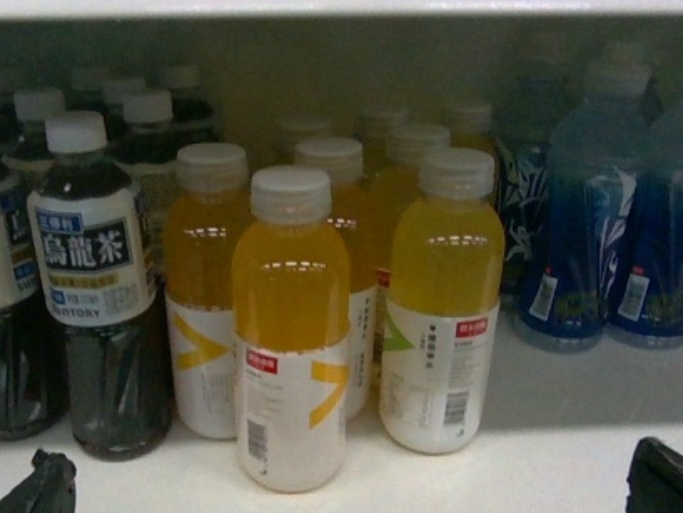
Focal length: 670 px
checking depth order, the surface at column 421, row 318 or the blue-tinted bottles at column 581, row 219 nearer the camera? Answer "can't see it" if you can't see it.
The surface at column 421, row 318.
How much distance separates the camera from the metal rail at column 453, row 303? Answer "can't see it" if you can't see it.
can't see it
